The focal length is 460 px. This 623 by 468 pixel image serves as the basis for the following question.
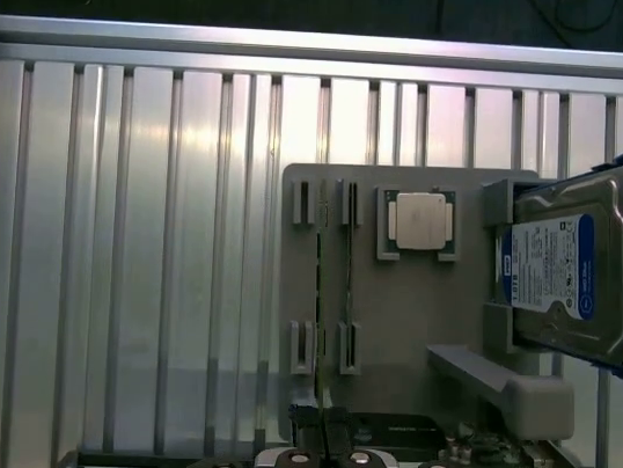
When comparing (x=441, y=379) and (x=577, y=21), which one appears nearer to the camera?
(x=441, y=379)

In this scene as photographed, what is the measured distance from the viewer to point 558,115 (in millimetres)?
387

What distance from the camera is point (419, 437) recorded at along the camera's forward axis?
29.5 centimetres

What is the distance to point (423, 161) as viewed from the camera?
0.376 meters

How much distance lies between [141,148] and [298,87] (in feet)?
0.442

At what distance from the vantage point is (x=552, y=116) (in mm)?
386

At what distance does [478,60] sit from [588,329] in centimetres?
23.7

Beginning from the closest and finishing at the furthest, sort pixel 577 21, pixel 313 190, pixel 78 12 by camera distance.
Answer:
pixel 313 190, pixel 78 12, pixel 577 21

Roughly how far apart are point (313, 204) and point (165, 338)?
0.157 metres

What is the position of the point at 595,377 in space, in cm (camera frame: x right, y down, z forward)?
(23.3, 11.8, 37.4)

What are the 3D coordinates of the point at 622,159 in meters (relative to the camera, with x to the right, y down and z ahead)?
(0.160, -0.038, 0.239)

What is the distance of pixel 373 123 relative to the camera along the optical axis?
1.241 ft

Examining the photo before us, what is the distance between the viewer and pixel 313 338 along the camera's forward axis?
1.117ft

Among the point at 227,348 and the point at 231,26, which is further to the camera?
the point at 231,26

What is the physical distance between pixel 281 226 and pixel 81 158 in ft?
0.552

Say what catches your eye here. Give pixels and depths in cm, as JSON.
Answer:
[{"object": "hard drive", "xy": [564, 268], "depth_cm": 27.4}, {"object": "square silver processor", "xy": [418, 220], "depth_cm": 35.1}, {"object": "tray", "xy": [413, 304], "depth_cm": 36.0}, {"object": "ram", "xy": [323, 316], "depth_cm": 35.4}]

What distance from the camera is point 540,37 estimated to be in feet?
4.236

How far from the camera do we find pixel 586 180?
25.9cm
